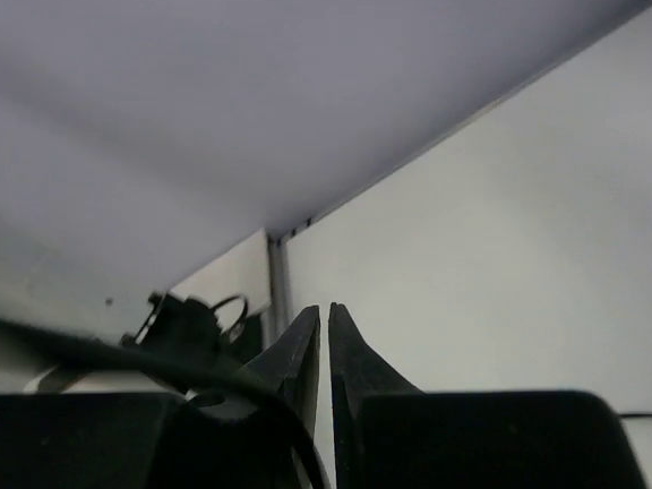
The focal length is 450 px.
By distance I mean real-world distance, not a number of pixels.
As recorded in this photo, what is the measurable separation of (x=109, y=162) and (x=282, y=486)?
662mm

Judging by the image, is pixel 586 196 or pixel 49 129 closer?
pixel 586 196

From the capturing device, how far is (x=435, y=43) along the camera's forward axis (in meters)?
0.596

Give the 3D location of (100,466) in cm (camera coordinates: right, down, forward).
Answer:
(-1.6, 1.5, 3.1)

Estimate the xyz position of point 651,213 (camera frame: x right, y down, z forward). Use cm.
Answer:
(27.3, -2.6, 36.4)

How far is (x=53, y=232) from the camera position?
0.699 meters

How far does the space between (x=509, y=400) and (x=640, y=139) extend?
0.493 m

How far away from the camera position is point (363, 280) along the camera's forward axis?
1.709 ft

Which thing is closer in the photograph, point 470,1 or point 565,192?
point 565,192

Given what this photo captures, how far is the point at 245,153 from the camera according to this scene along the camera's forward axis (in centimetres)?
65.9

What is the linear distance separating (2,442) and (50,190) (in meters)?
0.735

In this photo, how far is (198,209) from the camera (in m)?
0.704

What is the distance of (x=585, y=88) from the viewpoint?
50.9 cm

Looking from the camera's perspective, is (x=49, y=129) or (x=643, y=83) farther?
(x=49, y=129)

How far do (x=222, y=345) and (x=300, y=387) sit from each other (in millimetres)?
421

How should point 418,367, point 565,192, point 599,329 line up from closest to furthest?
point 599,329, point 418,367, point 565,192

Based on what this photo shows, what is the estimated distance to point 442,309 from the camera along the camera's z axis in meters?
0.427

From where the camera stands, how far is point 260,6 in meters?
0.551

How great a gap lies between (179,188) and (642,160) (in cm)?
58.3

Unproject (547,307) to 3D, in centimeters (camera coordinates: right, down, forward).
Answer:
(18.5, 5.2, 36.5)

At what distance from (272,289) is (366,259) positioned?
0.488 feet

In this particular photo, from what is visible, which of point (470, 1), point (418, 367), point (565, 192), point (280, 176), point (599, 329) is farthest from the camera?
point (280, 176)

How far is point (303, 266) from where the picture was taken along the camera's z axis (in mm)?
609
